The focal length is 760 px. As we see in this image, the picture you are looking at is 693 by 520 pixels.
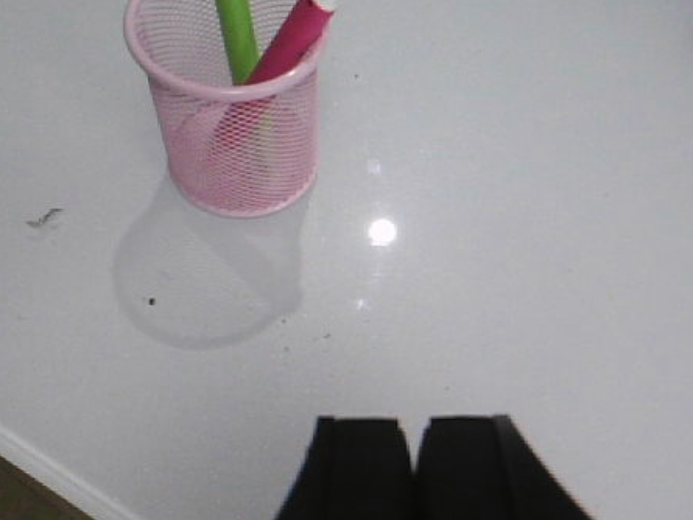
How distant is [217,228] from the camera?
0.414 metres

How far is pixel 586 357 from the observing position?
38.4 cm

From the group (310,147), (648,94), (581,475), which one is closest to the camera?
(581,475)

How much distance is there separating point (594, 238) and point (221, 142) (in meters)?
0.208

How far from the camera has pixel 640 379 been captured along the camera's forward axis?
14.89 inches

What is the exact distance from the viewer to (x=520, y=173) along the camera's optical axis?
1.446 ft

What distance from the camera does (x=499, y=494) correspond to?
9.4 centimetres

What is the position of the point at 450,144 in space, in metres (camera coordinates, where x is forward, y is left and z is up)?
(0.449, -0.061, 0.068)

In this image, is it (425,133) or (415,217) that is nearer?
(415,217)

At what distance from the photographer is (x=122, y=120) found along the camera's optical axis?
447 mm

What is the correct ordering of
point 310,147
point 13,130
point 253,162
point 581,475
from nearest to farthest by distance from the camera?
point 581,475, point 253,162, point 310,147, point 13,130

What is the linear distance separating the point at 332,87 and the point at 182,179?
0.379 ft

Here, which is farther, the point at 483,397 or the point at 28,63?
the point at 28,63

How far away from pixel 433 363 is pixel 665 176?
0.188 metres

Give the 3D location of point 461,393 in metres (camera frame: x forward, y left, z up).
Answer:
(0.372, -0.056, -0.065)

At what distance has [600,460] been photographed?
357mm

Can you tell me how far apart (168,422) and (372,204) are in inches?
6.17

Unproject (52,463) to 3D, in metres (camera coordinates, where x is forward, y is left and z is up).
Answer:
(0.350, 0.129, -0.090)

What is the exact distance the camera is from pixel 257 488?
0.347 metres

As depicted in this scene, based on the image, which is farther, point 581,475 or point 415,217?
point 415,217

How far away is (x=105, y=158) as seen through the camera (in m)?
0.434

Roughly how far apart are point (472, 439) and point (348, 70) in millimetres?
394

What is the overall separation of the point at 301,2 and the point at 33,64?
8.18 inches
